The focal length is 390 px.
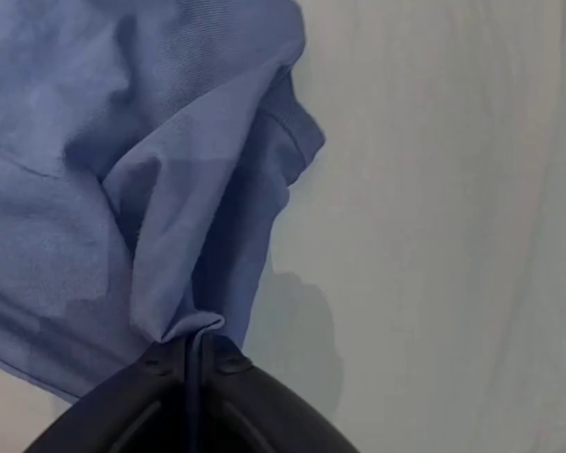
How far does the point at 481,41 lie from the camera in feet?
0.80

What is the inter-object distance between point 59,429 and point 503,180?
25.3cm

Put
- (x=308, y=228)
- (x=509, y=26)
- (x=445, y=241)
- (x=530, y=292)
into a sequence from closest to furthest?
(x=308, y=228) < (x=445, y=241) < (x=530, y=292) < (x=509, y=26)

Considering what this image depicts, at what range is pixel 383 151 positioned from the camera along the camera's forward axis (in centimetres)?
20.1

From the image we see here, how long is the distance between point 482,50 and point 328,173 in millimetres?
162

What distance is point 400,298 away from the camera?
20.1 cm

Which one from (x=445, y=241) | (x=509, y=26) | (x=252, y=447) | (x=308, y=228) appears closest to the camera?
(x=252, y=447)

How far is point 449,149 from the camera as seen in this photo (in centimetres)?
21.5

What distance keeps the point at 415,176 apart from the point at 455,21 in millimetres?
129

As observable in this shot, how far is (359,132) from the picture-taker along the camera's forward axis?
0.651ft

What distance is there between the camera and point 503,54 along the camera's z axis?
0.25 meters

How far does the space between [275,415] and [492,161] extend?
213 mm

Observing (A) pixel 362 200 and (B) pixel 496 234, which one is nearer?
(A) pixel 362 200

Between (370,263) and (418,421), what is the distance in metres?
0.10

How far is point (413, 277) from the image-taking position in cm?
20.4

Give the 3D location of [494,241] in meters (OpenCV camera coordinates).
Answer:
(0.128, 0.012, 0.220)

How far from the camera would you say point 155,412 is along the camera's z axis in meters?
0.08

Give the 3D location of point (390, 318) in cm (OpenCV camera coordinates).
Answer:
(5.6, 4.7, 19.9)

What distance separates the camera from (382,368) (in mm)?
197

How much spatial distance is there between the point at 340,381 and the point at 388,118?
137mm

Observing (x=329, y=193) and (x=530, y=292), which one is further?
(x=530, y=292)

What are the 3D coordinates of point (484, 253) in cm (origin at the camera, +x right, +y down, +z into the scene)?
(12.0, 1.9, 21.8)

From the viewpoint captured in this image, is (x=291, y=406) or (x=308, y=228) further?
(x=308, y=228)
